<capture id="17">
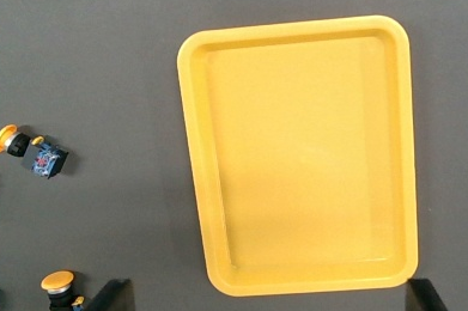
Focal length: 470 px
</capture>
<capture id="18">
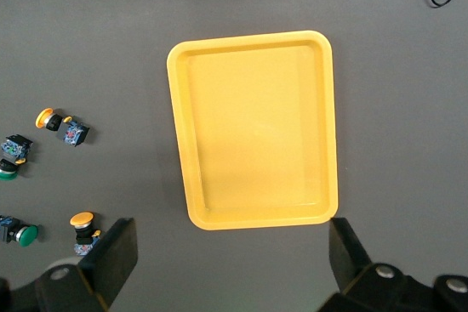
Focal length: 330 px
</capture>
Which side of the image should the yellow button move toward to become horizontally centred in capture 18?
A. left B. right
B
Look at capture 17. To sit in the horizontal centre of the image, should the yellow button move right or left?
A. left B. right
B
